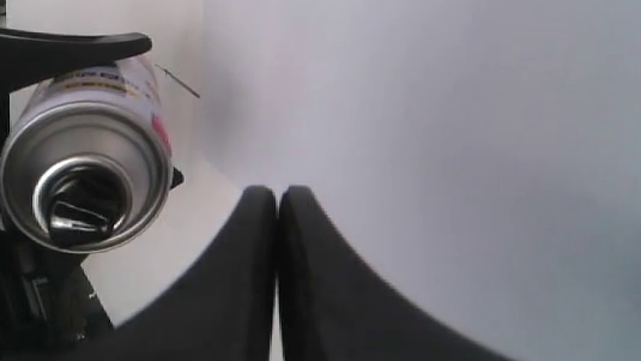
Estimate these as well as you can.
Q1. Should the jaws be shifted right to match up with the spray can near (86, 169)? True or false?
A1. false

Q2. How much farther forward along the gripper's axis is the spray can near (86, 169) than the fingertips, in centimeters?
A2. 7.9cm

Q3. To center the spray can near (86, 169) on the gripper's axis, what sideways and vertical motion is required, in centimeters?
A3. left by 6.2cm, down by 2.1cm

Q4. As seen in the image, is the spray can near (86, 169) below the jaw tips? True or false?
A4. false

